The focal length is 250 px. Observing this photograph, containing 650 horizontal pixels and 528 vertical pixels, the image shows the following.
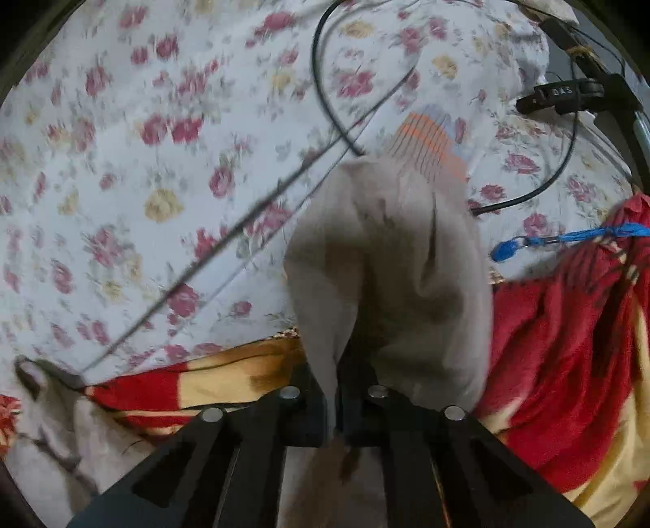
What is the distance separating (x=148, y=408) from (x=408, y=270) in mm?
210

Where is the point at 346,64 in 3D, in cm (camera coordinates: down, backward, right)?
(-13.3, -11.4, 1.1)

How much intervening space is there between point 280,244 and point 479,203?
0.138 m

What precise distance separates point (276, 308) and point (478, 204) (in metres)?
0.157

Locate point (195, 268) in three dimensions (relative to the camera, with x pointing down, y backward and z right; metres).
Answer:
(-0.006, -0.133, -0.079)

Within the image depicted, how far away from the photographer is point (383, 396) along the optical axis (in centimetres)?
7.6

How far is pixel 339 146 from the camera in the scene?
5.09 inches

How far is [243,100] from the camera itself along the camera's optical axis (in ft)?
0.375

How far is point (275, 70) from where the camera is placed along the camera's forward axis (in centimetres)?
11.2

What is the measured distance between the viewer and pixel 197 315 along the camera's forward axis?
0.485 ft

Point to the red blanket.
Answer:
(569, 345)

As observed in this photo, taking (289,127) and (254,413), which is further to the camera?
(289,127)

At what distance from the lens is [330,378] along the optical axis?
8.6 centimetres

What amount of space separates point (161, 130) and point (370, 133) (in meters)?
0.132

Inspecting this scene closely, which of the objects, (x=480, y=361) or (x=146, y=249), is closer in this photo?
(x=480, y=361)

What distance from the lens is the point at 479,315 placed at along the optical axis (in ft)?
0.281

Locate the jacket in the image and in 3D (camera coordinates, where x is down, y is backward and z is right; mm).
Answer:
[386,264], at (-5, -96, 22)

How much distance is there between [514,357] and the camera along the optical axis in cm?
8.6

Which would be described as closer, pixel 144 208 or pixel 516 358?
pixel 516 358
